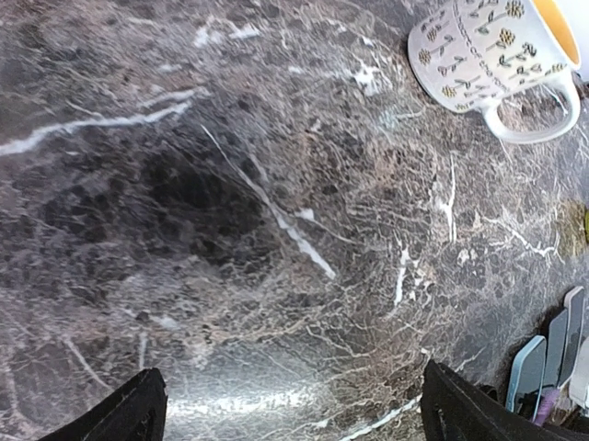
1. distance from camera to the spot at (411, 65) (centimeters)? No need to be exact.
I'd say 22 cm.
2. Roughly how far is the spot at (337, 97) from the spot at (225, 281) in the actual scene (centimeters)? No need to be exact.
It comes to 14 cm.
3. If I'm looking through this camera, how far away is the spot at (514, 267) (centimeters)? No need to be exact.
Its depth is about 26 cm.
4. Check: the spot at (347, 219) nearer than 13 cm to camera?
no
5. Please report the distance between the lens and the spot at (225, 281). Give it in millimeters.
The spot at (225, 281) sits about 166 mm away.
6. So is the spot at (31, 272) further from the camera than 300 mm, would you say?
no
